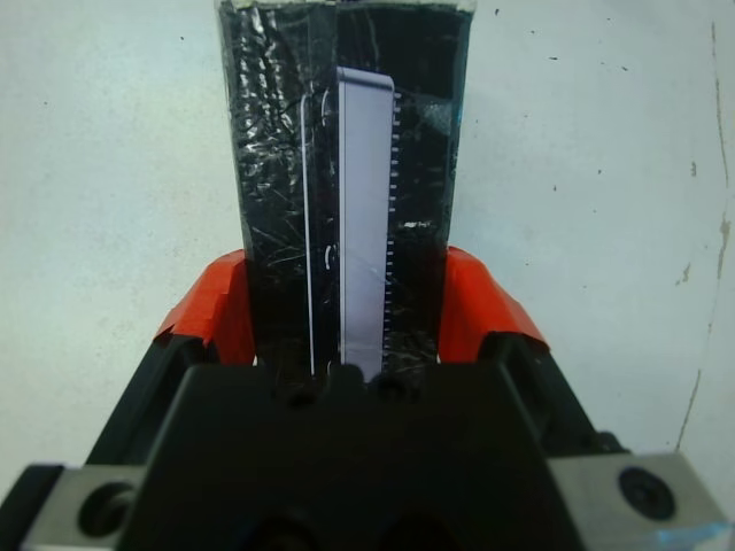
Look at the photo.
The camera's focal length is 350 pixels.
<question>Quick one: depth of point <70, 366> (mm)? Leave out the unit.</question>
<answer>128</answer>
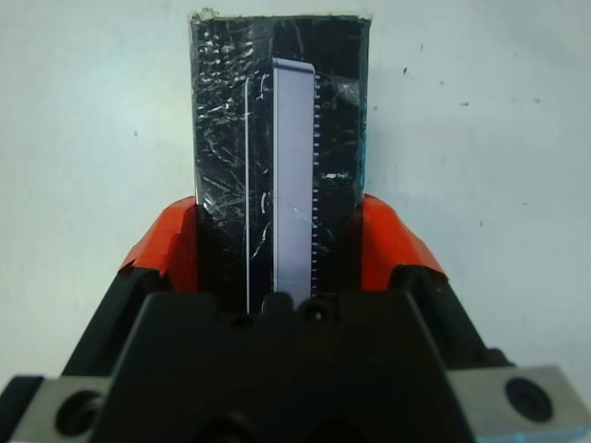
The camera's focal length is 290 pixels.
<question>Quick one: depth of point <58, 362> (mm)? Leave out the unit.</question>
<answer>118</answer>
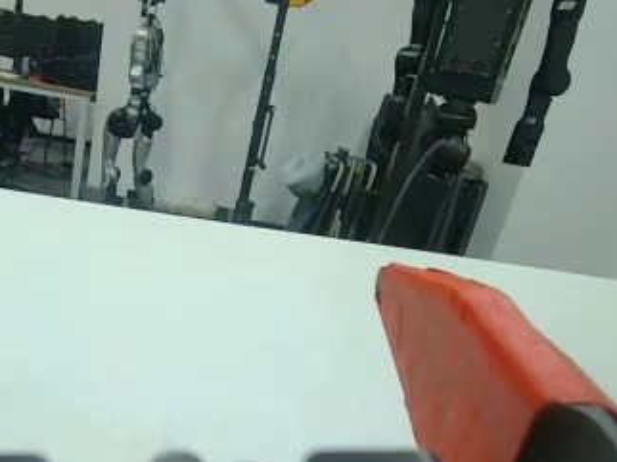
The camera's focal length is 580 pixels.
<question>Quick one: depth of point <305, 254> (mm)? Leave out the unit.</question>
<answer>678</answer>
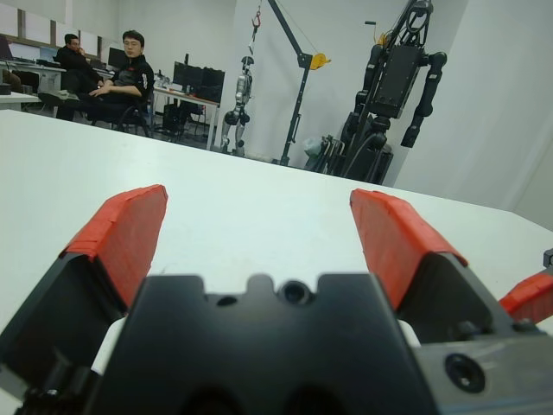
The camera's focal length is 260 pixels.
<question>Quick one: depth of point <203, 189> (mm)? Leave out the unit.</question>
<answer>413</answer>
